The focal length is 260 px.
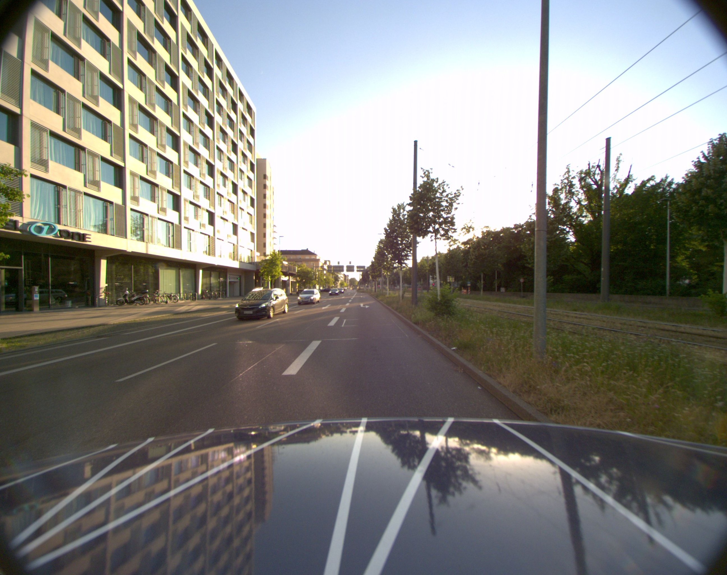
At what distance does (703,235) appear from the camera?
10260 millimetres

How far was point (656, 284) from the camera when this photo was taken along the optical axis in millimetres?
22662

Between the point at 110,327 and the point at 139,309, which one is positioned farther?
the point at 139,309

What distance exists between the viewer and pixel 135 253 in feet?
64.8

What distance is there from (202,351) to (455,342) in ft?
22.8

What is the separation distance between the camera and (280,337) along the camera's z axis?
8.68m

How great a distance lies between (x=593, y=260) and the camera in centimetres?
3009

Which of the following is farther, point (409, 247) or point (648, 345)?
point (409, 247)

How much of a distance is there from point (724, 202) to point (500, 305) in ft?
34.6

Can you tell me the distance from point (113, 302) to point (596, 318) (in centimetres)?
3390

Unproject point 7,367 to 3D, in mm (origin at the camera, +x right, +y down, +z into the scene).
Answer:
(-8680, 1875, 6198)

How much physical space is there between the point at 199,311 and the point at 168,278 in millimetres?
66247

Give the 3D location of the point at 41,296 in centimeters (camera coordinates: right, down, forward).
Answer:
(-1963, 40, 1548)

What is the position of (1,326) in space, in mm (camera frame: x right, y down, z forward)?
(-15449, 1550, 10861)

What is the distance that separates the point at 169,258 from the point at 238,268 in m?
14.4

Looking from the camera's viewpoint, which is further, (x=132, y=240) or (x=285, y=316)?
(x=132, y=240)

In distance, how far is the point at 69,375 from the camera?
5524 millimetres

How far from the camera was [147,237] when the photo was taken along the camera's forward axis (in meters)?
21.0

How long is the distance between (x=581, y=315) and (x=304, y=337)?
13288mm

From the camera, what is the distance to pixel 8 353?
292 inches

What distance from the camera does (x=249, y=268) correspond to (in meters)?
39.4

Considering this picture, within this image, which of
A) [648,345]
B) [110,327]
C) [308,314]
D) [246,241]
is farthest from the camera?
[246,241]

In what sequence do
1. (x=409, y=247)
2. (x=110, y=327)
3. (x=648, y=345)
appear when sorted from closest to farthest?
(x=648, y=345), (x=110, y=327), (x=409, y=247)
